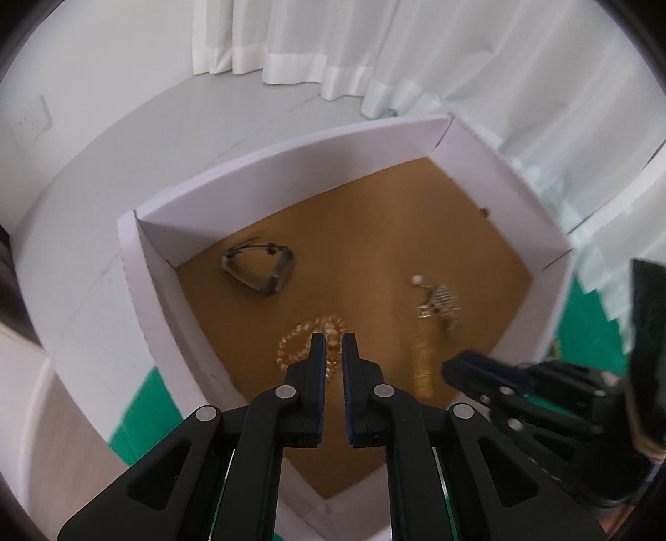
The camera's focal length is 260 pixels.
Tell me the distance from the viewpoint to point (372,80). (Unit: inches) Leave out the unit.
15.6

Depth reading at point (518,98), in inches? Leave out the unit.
11.3

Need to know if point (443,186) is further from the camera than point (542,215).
yes

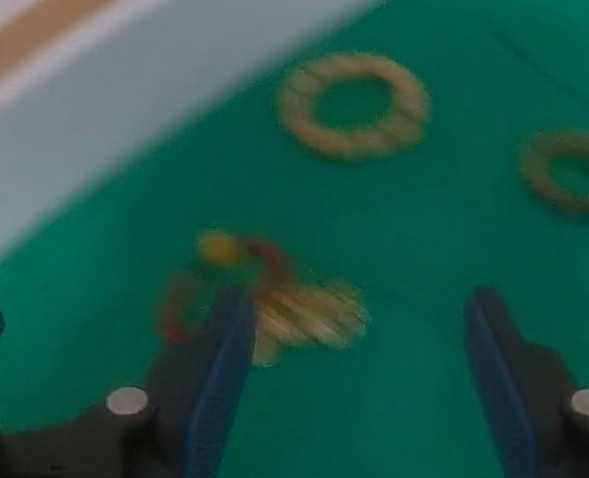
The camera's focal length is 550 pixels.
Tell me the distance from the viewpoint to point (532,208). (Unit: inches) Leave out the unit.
11.1

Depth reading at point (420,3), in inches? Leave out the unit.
15.2

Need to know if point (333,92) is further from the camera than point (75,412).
yes

